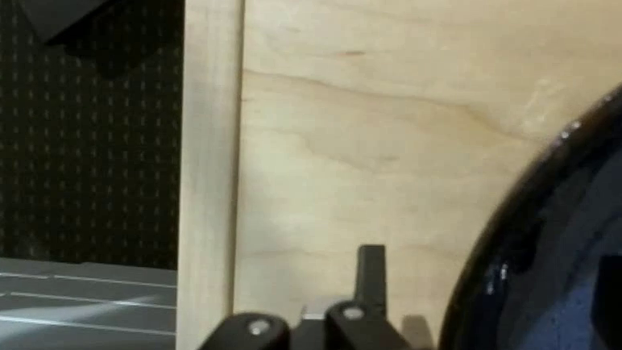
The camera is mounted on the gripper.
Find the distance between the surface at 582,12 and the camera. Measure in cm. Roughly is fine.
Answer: It's 18 cm away.
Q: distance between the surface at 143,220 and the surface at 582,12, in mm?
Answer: Roughly 885 mm in a straight line.
